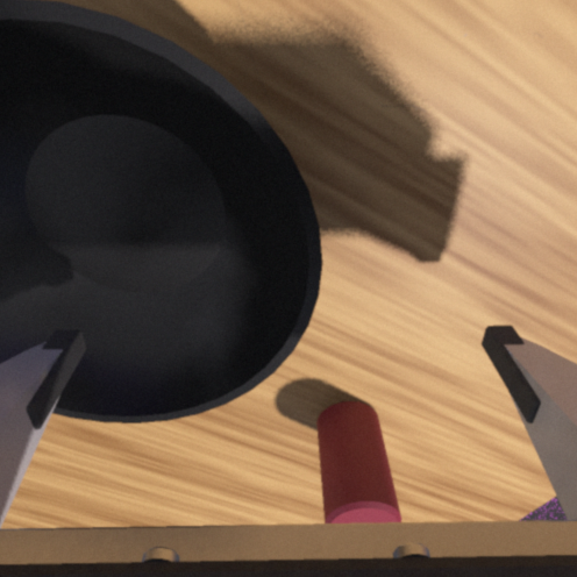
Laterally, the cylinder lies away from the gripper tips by 23 mm to the right.
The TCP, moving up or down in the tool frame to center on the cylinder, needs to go 57 mm down.
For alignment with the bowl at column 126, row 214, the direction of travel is left.
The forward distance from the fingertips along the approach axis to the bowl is 23 mm.
